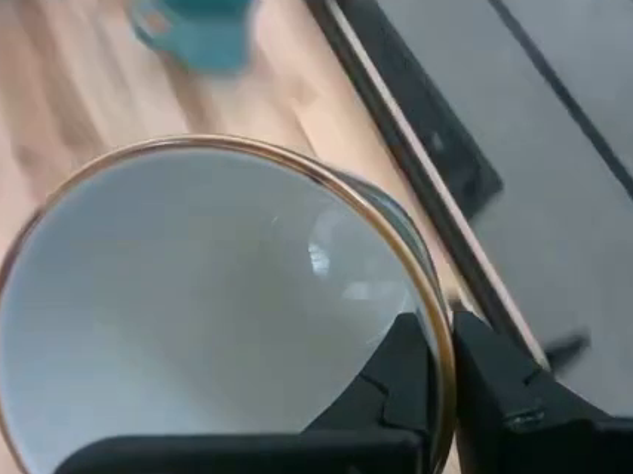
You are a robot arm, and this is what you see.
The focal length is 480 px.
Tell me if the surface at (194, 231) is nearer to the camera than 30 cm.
Yes

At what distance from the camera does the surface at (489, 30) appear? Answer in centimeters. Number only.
210.7

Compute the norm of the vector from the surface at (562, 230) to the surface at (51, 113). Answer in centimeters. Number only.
161.6

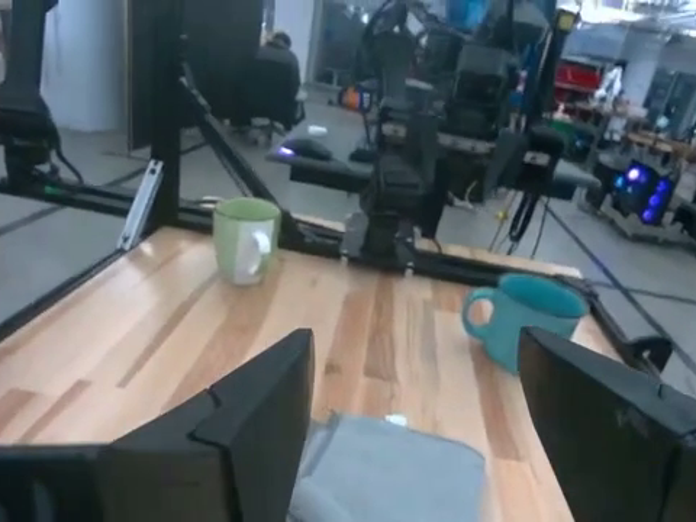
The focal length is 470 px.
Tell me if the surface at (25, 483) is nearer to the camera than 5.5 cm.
Yes

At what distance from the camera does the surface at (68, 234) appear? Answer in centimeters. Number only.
254.2

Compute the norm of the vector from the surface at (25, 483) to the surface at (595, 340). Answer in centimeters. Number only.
76.0

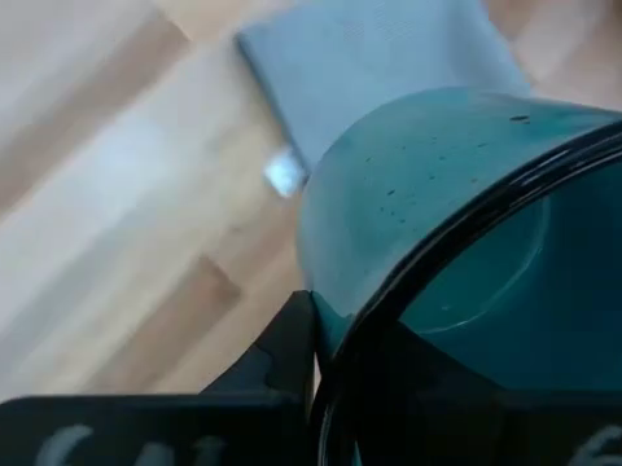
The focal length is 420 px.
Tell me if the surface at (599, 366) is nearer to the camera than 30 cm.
Yes

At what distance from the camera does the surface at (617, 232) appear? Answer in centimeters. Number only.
13.3

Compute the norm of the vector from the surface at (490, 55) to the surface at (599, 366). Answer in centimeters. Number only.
20.8

